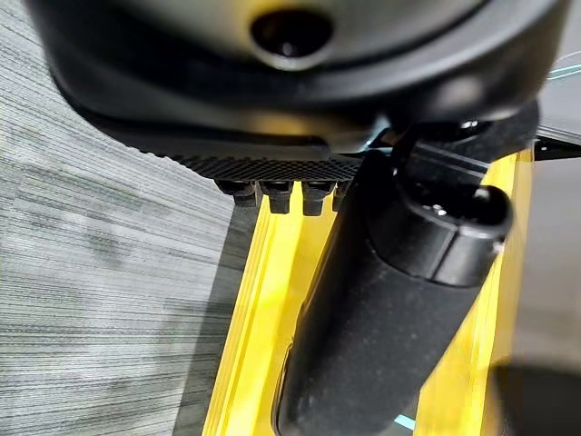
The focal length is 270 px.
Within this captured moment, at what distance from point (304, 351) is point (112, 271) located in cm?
59.8

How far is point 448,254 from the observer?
0.189 ft

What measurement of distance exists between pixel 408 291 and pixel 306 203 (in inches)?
4.67

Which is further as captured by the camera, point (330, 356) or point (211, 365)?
point (211, 365)

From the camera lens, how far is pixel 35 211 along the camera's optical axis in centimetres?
45.9

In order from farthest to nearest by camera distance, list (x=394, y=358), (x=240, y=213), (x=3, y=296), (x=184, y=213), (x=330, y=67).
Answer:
(x=240, y=213) > (x=184, y=213) > (x=3, y=296) > (x=394, y=358) > (x=330, y=67)

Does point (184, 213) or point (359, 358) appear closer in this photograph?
point (359, 358)

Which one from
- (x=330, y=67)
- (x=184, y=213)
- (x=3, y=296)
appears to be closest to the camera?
(x=330, y=67)

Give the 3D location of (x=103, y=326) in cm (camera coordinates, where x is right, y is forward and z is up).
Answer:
(-38.8, 53.5, -18.9)

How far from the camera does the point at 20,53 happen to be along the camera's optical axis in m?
0.43

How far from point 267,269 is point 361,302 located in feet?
1.71

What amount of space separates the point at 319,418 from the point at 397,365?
0.03 meters

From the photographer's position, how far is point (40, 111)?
0.46 m

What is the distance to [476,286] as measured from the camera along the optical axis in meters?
0.06

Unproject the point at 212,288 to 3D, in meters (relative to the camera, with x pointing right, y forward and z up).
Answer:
(-0.231, 0.707, -0.152)

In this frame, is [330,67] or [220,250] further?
[220,250]

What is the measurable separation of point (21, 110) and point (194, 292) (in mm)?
459

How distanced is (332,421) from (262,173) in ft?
0.27

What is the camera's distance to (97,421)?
20.86 inches

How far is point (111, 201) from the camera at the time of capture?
1.764 ft

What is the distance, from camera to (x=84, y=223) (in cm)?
50.9

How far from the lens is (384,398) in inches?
3.05

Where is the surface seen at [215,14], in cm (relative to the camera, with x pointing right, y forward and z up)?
(-1.3, 4.0, 3.1)
